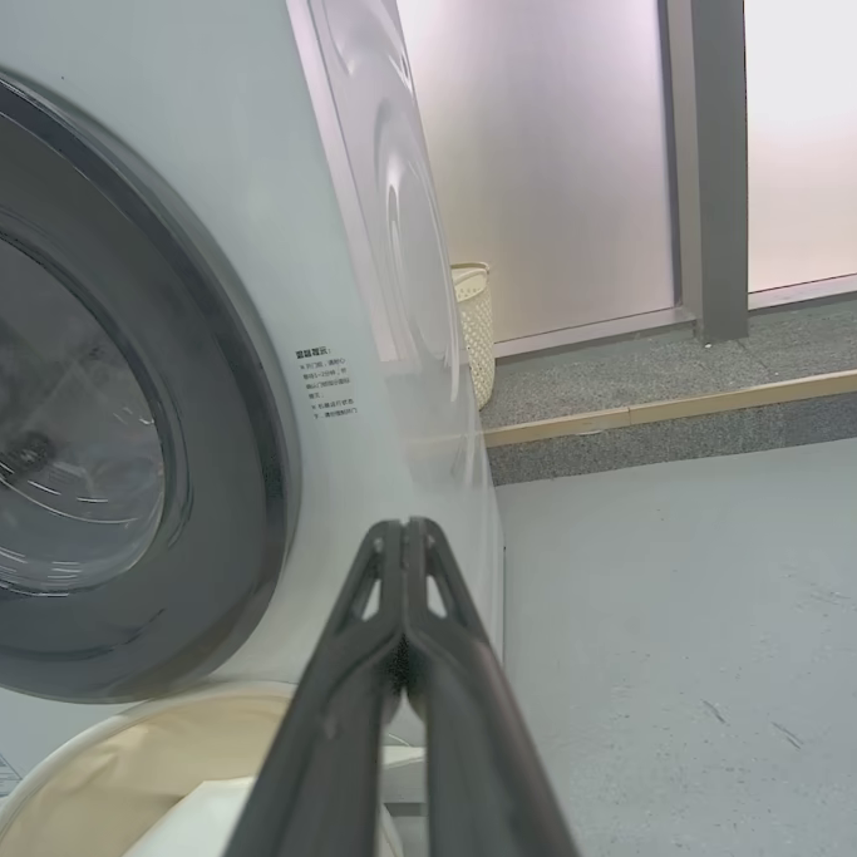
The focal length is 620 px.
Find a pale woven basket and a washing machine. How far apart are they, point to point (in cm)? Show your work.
Pale woven basket: pixel (478, 299), depth ≈ 104.7 cm
Washing machine: pixel (33, 292), depth ≈ 41.8 cm
Gap across the image ≈ 40.8 cm
Depth gap = 104.7 - 41.8 = 62.9 cm
Distance = √(gap across the image² + depth gap²) = √(40.8² + 62.9²) = 75.0 cm
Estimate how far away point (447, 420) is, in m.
0.588
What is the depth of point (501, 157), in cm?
117.5
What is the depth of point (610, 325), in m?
1.285
